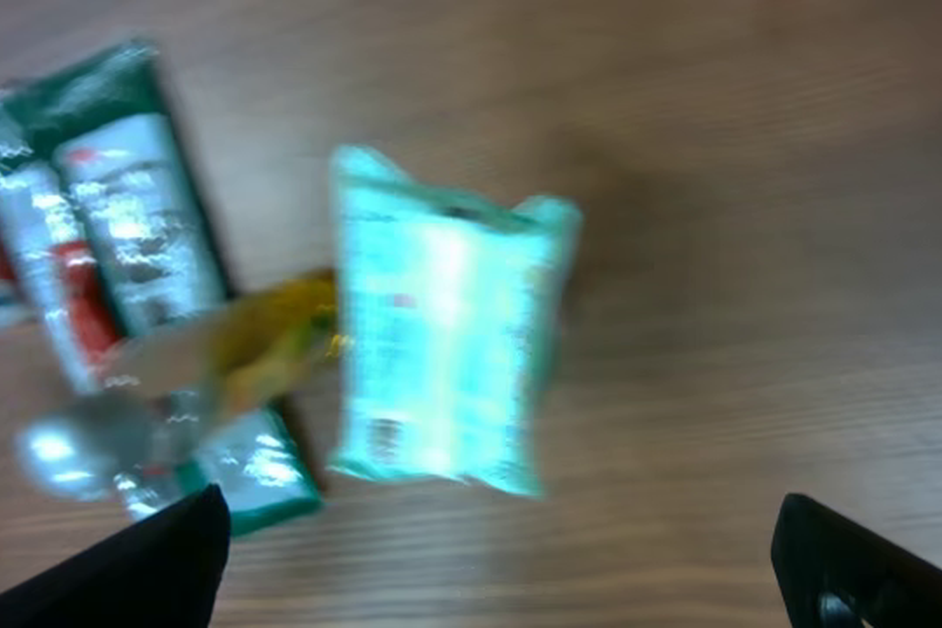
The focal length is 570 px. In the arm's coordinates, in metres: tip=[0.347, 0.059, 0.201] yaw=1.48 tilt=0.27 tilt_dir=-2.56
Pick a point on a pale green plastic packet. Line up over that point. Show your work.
Pale green plastic packet: pixel (454, 260)
Going straight down, the gripper lands at: (571, 295)
Offset right in the image ≈ -0.033 m
Offset up in the image ≈ 0.031 m
Image right, in the arm's axes = (cos(yaw), sin(yaw)) = (cos(1.48), sin(1.48)) = (0.091, 0.996)
Image up, in the arm's axes = (-sin(yaw), cos(yaw)) = (-0.996, 0.091)
Move = offset right × image right + offset up × image up = -0.033 × (0.091, 0.996) + 0.031 × (-0.996, 0.091) = (-0.034, -0.030) m
Goal = tip + move = (0.347, 0.059) + (-0.034, -0.030) = (0.313, 0.029) m
Distance to move = √((-0.034)² + (-0.030)²) = 0.045 m
Lined up already (within 0.02 m)? 0.045 ≥ 0.02, so no
